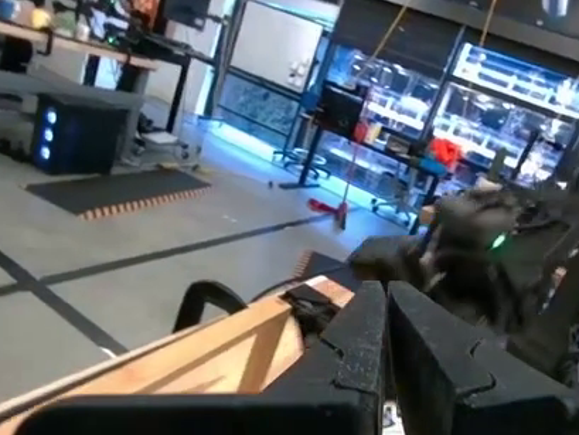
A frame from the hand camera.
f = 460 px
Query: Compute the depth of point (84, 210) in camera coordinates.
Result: Around 10.0 feet.
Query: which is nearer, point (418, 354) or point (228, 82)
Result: It's point (418, 354).
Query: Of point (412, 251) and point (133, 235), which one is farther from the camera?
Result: That's point (133, 235).
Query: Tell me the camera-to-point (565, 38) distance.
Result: The depth is 12.9 feet.
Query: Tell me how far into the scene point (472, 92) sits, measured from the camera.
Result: Depth: 14.2 feet.
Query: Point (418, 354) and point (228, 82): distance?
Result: Somewhere around 19.0 feet.
